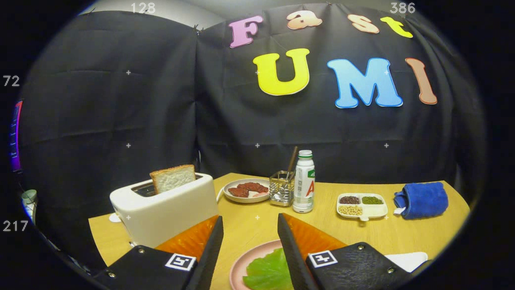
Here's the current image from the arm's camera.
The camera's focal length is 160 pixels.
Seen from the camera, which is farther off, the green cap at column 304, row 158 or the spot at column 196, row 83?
the spot at column 196, row 83

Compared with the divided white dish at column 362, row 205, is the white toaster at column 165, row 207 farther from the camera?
no

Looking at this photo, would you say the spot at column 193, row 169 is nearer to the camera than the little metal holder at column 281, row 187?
yes

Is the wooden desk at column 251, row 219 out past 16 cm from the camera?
yes

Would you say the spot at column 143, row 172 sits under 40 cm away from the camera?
no

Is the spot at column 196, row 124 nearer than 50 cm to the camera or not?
no

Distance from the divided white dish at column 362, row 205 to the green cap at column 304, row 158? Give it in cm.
25.1 cm

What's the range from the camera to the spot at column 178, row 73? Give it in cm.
80.6 cm

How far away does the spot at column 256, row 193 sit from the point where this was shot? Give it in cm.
55.9 cm

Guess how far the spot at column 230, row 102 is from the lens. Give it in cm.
84.9 cm

